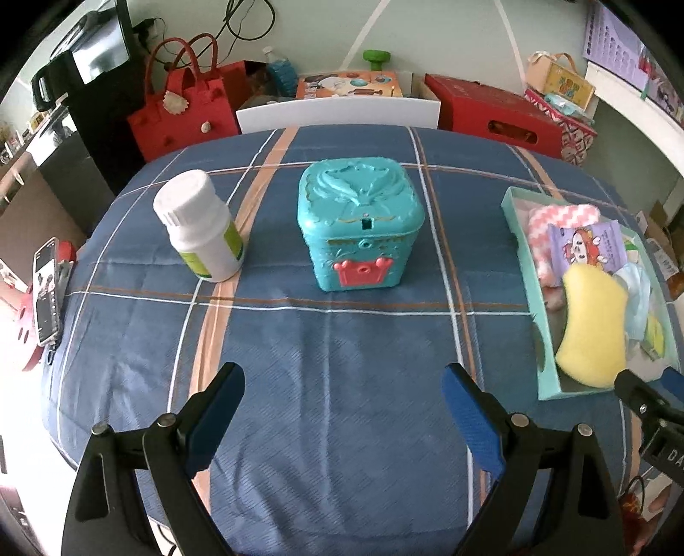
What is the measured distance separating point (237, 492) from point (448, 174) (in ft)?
1.333

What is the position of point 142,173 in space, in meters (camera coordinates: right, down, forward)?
(-0.413, -0.253, 0.389)

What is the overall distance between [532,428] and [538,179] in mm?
423

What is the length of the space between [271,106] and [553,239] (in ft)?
1.686

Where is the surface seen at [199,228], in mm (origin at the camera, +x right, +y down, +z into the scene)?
(-111, -52, 182)

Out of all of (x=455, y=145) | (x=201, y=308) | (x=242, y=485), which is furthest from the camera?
(x=455, y=145)

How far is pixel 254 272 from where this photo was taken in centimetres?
24.0

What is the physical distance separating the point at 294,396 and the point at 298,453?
0.140ft

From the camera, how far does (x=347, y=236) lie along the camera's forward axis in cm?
15.4

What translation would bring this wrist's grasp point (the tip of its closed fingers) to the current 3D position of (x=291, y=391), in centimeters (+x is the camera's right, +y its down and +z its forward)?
(-3.6, 3.6, 5.1)

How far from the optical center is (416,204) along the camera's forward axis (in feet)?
0.519

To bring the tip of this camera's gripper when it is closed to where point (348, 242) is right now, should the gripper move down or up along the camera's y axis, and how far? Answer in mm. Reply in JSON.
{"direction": "up", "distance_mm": 66}

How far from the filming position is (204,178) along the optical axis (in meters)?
0.168

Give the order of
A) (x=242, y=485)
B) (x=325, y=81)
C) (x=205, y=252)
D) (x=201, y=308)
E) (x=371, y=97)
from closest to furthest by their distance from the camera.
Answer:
(x=242, y=485) → (x=205, y=252) → (x=201, y=308) → (x=371, y=97) → (x=325, y=81)

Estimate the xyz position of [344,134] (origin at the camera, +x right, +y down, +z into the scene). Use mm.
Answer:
(6, -261, 371)

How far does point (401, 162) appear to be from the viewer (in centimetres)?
31.8

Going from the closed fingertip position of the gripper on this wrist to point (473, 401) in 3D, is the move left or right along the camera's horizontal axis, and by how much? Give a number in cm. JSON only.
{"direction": "right", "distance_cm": 4.6}

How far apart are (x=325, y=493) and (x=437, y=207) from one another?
0.953 feet

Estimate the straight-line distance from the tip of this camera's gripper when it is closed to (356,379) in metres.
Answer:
0.060

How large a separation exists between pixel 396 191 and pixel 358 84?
498 millimetres

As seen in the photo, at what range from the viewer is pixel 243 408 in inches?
6.90

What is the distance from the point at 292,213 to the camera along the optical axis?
0.274 metres

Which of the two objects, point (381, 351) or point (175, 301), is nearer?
point (381, 351)

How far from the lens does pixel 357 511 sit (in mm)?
132

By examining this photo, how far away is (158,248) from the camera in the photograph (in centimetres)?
26.4

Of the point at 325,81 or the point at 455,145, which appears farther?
the point at 325,81

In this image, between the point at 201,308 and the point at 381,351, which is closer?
the point at 381,351
